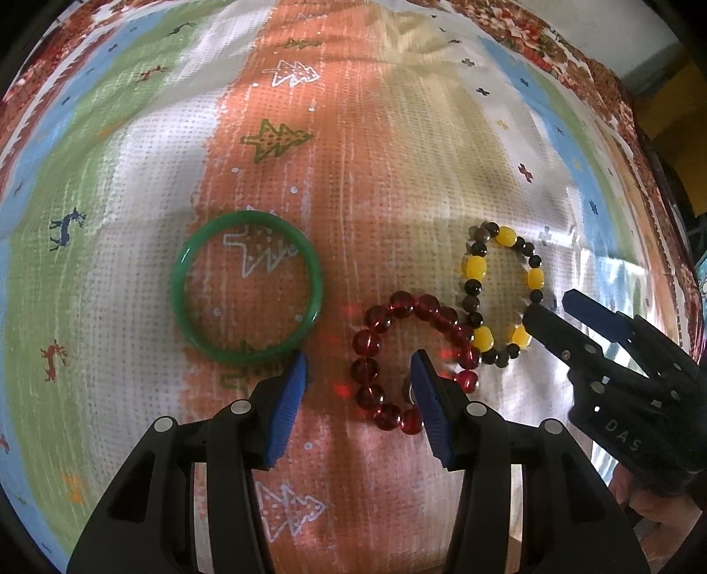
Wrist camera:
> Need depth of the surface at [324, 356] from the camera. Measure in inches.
The camera is 4.8 inches from the surface at [324, 356].
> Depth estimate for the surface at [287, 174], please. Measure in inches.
About 5.2 inches from the camera.
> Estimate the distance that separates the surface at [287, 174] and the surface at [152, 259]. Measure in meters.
Roughly 0.084 meters.
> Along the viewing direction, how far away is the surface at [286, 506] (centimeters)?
Roughly 9.7 centimeters.
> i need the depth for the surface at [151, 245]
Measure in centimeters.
Maybe 10.7 centimeters.
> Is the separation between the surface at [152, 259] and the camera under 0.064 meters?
No
